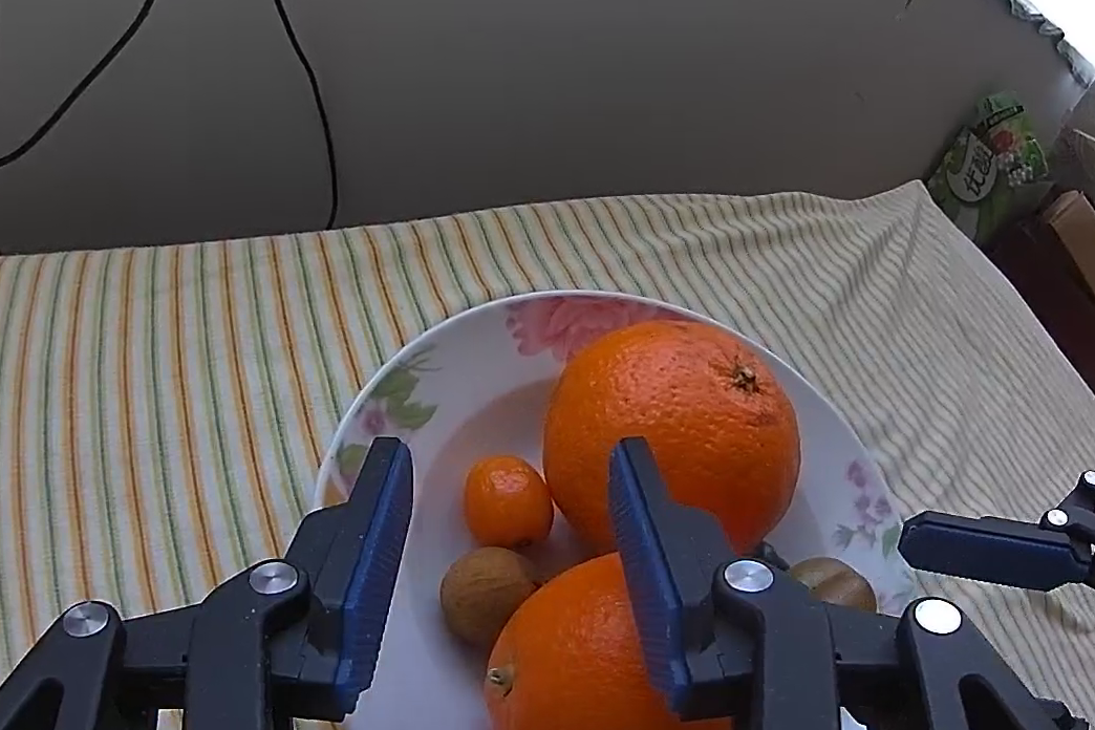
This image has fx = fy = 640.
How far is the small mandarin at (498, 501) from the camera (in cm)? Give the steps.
Real size ≈ 2.3 cm
Edges: (463, 501), (553, 501)
Size in the image = 553 − 463 = 90 px
Distance from the camera = focal length × real size / size in the image = 640 × 2.3 / 90 = 16.4 cm
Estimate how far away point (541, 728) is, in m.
0.099
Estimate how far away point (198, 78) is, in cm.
31.1
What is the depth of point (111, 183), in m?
0.328
